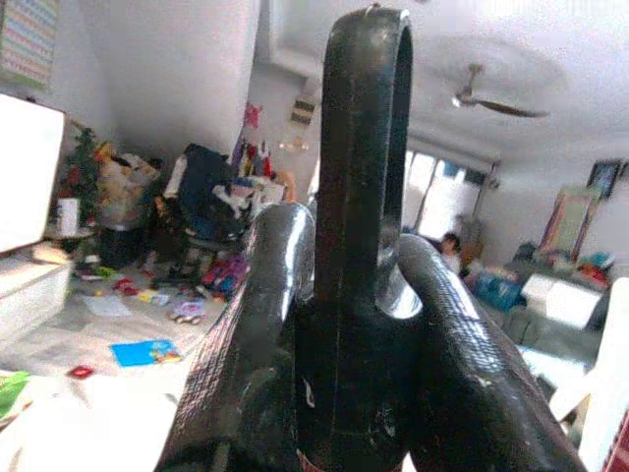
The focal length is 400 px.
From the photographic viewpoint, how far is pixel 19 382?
0.815m

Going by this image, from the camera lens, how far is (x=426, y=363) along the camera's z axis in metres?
0.063

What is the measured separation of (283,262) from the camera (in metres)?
0.076

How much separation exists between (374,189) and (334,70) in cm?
2.1

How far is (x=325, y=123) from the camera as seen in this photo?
2.53 inches

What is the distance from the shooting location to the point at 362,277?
60 mm

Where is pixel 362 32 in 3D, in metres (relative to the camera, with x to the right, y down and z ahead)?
(0.007, -0.032, 0.062)

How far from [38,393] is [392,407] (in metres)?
1.023

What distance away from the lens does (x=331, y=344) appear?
6.3cm

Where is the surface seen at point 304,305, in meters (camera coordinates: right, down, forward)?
(-0.003, 0.012, 0.066)

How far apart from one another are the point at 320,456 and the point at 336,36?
71 mm

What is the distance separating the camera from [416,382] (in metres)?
0.065

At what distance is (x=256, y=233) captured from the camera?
9.3 cm

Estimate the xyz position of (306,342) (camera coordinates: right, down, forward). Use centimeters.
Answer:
(-0.2, 1.8, 6.5)

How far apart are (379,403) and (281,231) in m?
0.041

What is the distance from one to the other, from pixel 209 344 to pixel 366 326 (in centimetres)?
2.5

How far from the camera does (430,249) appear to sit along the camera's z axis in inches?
3.36

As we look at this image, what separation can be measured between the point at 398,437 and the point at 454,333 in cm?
2.0
